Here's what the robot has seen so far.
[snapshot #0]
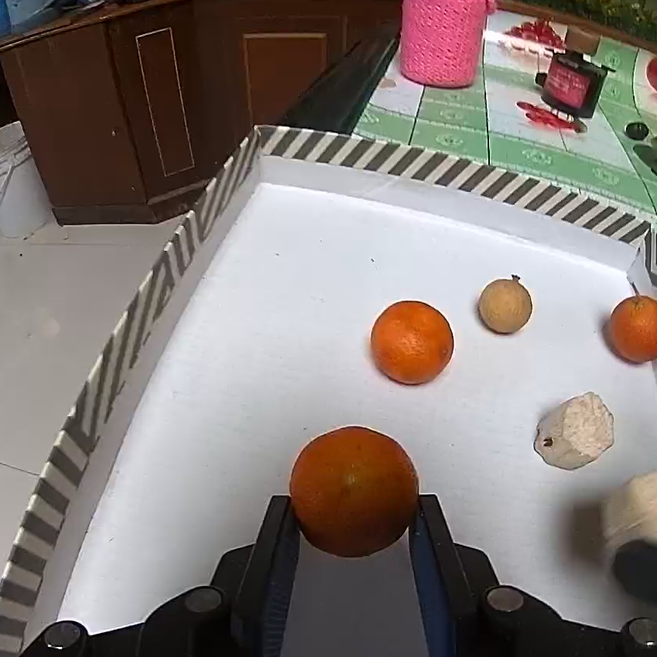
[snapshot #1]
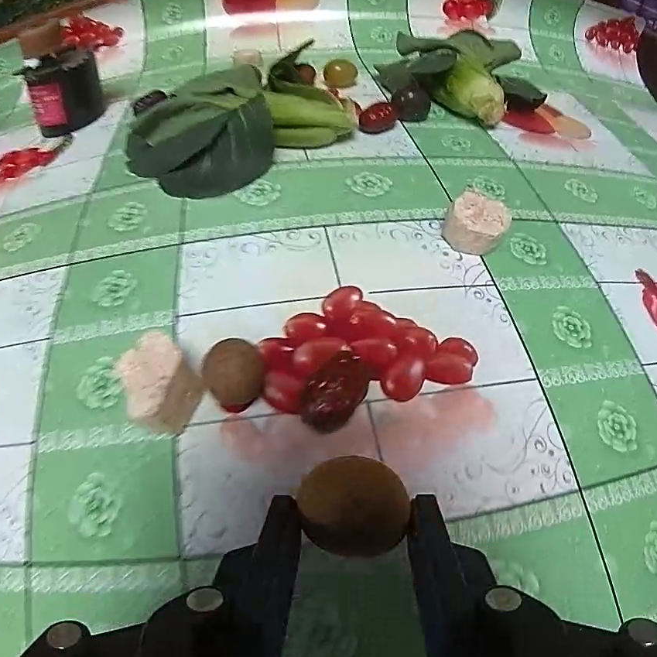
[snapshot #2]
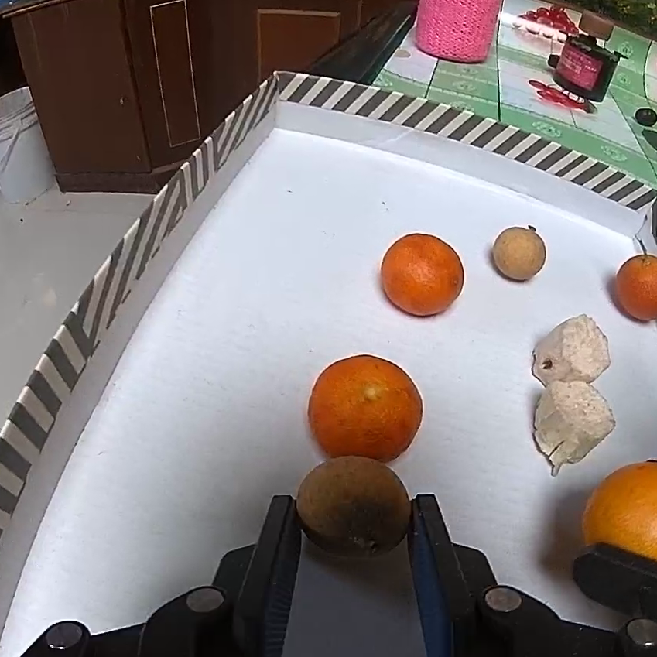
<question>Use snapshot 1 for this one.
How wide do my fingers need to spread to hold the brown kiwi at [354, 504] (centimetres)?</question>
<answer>Roughly 2.7 cm.</answer>
